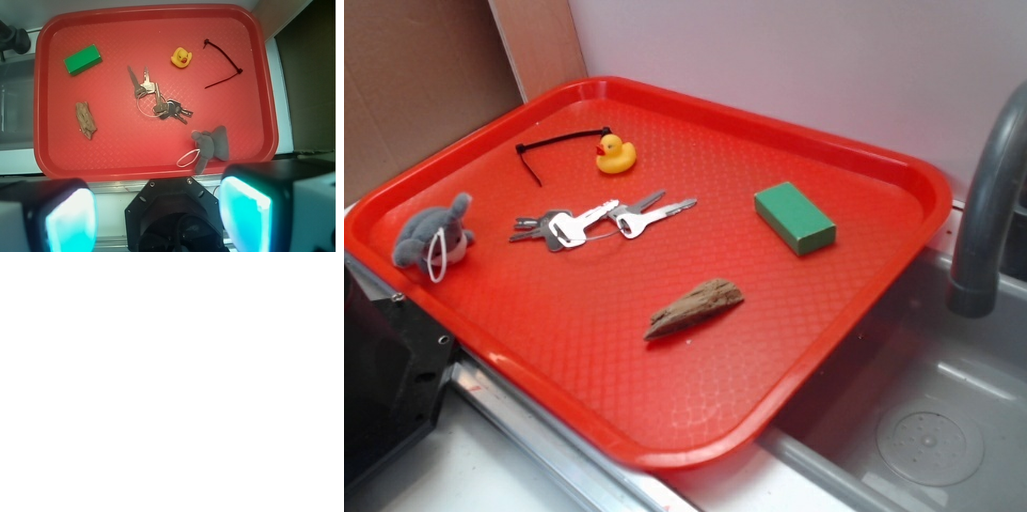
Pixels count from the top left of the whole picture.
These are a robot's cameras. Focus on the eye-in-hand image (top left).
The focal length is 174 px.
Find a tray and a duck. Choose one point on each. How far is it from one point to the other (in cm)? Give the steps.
Tray: pixel (46, 131), depth ≈ 27.9 cm
Duck: pixel (182, 57), depth ≈ 29.1 cm
Difference across the image ≈ 25.9 cm
Depth difference = 29.1 - 27.9 = 1.2 cm
Straight-line distance = sqrt(difference across the image^2 + depth difference^2) = sqrt(25.9^2 + 1.2^2) = 25.9 cm
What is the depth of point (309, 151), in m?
0.270
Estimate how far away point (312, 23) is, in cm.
22.5
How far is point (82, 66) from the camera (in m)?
0.284
